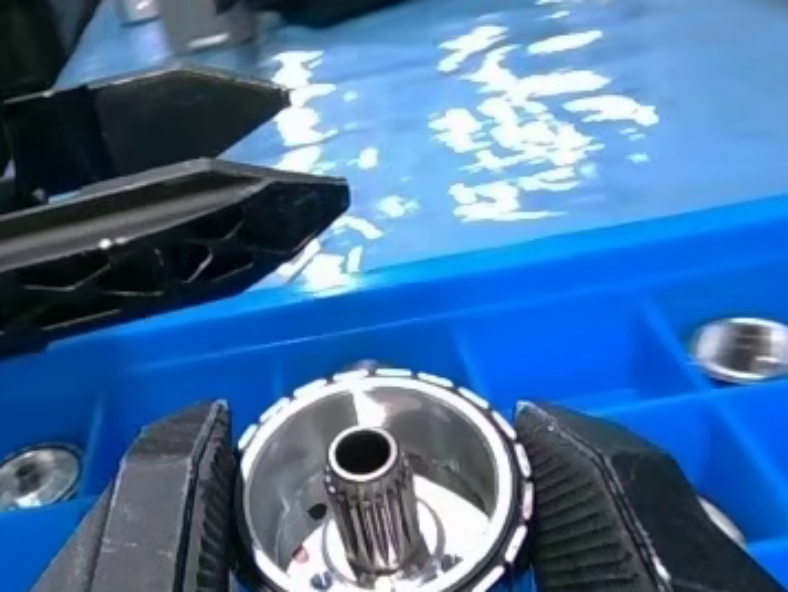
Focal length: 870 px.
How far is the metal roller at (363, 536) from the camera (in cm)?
8.8
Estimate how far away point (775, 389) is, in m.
0.202
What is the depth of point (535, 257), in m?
0.230
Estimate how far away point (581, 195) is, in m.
0.371
